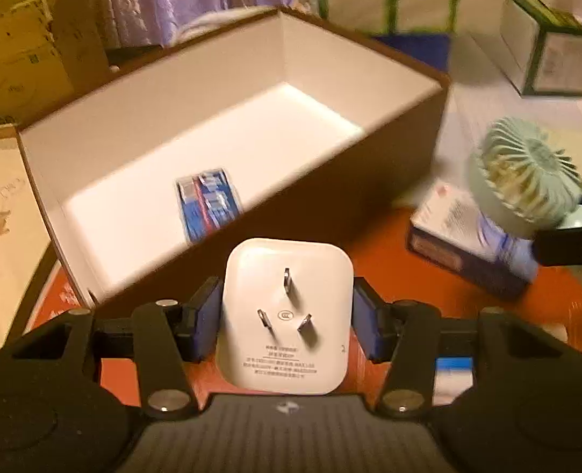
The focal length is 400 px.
How far is the spot at (354, 153) from the spot at (64, 209)? [inches] No need to be exact.

Roughly 13 in.

I need to know which of the spot at (234, 6) and the spot at (121, 121) is farther from the camera.

The spot at (234, 6).

Determine whether the spot at (370, 322) is positioned at a distance of less than 2.1 in from the camera.

No.

Estimate the distance between the camera and the spot at (354, 153). [inches] No need to be exact.

Roughly 11 in.

Which object has the greater depth, the spot at (298, 403) or the spot at (223, 93)?

The spot at (223, 93).

I want to know how far the spot at (64, 209) is from the camera. [inches] No need to be exact.

Roughly 16 in.

How distant is the spot at (234, 6) from the spot at (298, 403)? [inches] No need to be exact.

Roughly 63 in.

